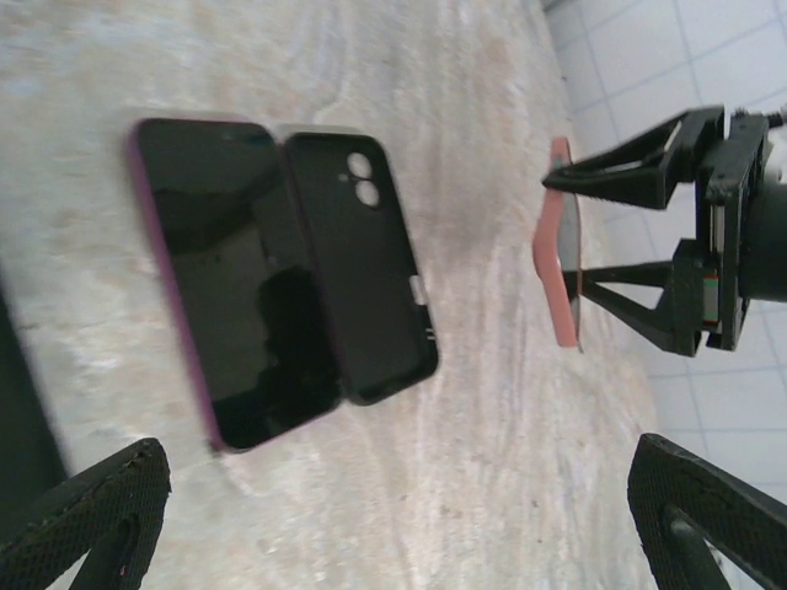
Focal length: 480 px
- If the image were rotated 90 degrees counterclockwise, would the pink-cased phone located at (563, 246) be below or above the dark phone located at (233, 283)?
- Above.
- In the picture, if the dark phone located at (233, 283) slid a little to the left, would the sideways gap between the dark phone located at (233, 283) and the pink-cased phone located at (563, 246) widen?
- Yes.
